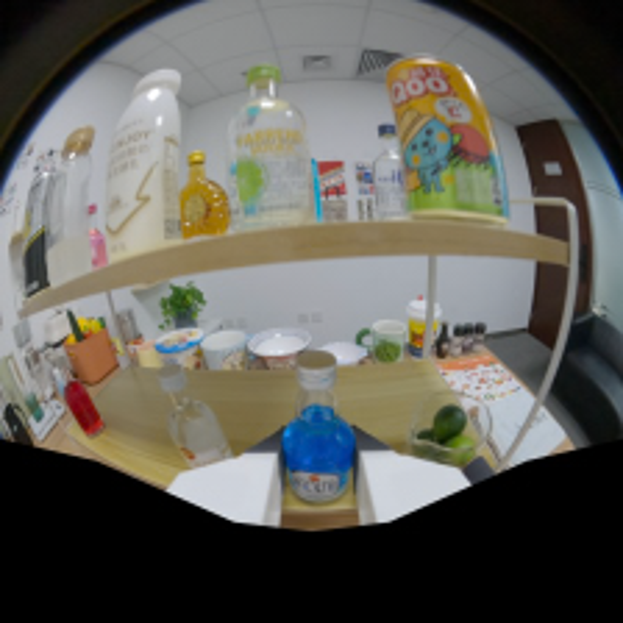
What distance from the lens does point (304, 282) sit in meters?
1.951

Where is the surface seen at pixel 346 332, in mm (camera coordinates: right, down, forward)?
(299, 166, 2082)

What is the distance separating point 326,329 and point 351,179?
1265 millimetres

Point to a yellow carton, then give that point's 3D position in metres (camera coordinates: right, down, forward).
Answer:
[446, 132], at (0.054, -0.073, 0.064)

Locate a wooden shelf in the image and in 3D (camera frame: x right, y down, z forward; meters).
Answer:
(349, 240), at (0.011, -0.021, 0.068)

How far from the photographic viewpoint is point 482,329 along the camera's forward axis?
0.549 m

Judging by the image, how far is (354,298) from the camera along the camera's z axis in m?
1.985

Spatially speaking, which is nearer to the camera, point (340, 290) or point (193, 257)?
point (193, 257)

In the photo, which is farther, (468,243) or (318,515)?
(318,515)

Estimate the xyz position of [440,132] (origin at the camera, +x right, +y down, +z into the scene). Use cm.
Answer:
(5.2, -7.3, 6.5)

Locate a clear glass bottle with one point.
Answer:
(196,424)

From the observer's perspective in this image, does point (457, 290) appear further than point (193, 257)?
Yes

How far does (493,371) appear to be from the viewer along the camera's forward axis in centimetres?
47.2

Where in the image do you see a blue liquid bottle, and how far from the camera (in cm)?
(318,451), 9.5 cm

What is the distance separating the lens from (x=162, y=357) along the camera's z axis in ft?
1.701

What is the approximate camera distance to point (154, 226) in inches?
4.13

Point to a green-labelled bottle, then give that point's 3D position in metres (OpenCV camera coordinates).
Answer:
[271, 154], at (-0.016, -0.062, 0.079)

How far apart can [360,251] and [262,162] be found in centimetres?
5.3

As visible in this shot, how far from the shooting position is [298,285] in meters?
1.961

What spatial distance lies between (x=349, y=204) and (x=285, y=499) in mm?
1901

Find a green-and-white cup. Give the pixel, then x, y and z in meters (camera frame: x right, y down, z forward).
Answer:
(387, 340), at (0.178, 0.064, 0.547)

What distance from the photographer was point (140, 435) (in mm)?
184

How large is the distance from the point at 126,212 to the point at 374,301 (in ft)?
6.537
